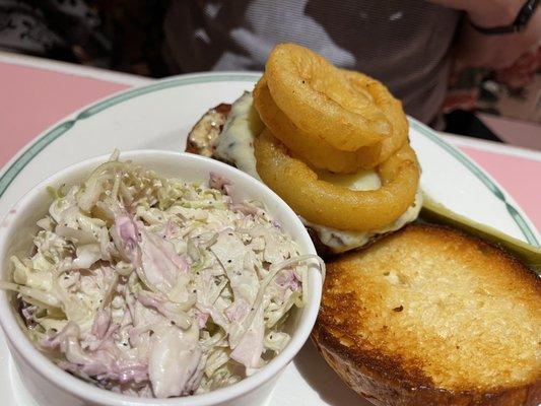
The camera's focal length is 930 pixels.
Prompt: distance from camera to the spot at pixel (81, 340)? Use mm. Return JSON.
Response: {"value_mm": 366}

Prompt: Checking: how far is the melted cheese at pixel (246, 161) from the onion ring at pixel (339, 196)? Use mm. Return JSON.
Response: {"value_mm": 52}

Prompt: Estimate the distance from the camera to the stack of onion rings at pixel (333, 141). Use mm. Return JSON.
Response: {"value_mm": 443}

